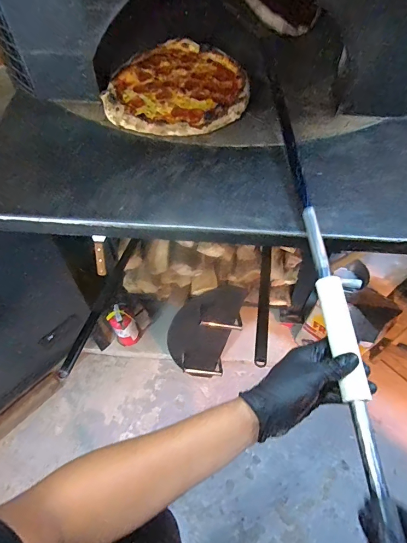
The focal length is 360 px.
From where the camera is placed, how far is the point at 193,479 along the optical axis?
1.295ft

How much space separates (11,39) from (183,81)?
313 mm

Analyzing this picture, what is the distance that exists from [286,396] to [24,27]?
71.4cm

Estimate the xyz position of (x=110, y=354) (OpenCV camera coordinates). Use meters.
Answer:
(-0.415, 0.369, 1.611)

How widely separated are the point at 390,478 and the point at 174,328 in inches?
40.85

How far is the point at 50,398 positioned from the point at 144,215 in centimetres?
125.8

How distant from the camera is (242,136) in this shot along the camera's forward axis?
66.2 centimetres

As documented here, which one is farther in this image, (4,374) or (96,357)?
(96,357)

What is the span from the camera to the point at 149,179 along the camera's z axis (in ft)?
1.956

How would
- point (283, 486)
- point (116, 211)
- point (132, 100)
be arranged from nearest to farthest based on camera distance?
point (116, 211)
point (132, 100)
point (283, 486)

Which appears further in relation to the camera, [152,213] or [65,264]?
[65,264]

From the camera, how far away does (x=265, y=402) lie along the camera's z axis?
0.400 m

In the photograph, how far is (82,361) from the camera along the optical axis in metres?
1.610

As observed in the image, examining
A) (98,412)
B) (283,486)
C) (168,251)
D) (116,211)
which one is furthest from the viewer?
(98,412)

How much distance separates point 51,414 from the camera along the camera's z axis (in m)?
1.493

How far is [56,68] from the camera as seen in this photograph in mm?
660

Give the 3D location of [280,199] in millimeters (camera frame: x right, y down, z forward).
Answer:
(121, -113, 567)

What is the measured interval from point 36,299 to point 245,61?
3.042ft

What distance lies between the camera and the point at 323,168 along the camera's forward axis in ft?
2.047

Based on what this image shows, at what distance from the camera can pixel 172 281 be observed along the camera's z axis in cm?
134.6

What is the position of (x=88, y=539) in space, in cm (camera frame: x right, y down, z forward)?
(-11.2, 26.3, 35.5)

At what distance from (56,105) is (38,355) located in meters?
0.889

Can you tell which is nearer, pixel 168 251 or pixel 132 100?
pixel 132 100
